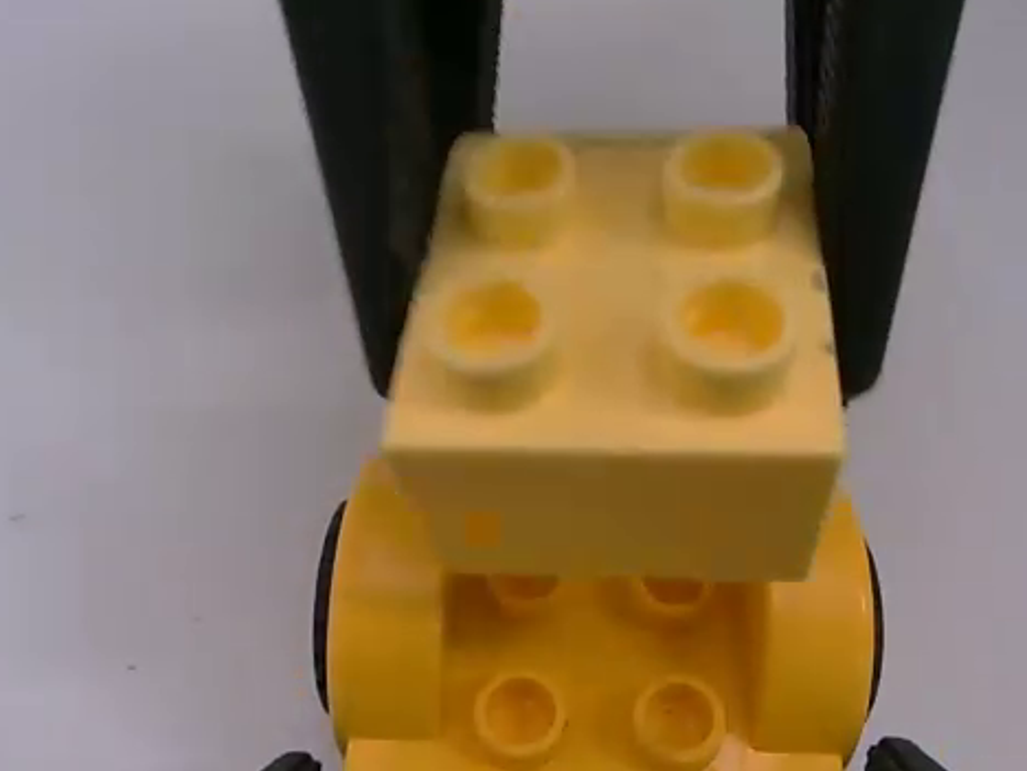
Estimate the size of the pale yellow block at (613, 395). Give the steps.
Physical size ≈ 3.9 cm
Opposite edges: (613, 135), (613, 574)
Size in the image = 574 - 135 = 439 px
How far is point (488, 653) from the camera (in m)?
0.092
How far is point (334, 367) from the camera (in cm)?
15.0
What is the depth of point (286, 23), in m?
0.064
